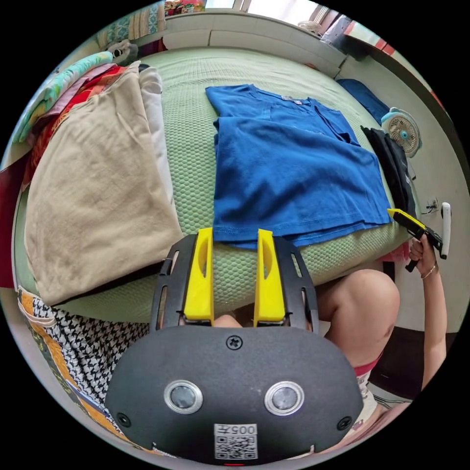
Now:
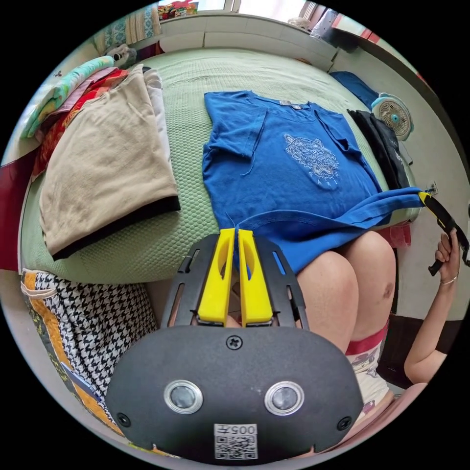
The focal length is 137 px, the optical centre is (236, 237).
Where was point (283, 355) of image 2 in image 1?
on the gripper
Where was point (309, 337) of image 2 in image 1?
on the gripper
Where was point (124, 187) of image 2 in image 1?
[118, 240]
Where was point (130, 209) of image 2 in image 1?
[130, 271]
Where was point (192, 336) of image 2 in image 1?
on the gripper
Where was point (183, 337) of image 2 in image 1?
on the gripper
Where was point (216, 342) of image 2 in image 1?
on the gripper
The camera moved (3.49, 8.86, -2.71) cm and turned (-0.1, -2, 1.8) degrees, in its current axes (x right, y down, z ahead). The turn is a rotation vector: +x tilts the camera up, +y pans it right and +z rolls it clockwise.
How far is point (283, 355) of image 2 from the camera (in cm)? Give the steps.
Match in image 1: it moves with the camera, so can't triangulate
Depth ≈ 4.1 cm
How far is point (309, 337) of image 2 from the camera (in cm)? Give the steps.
Match in image 1: it moves with the camera, so can't triangulate
Depth ≈ 4.6 cm
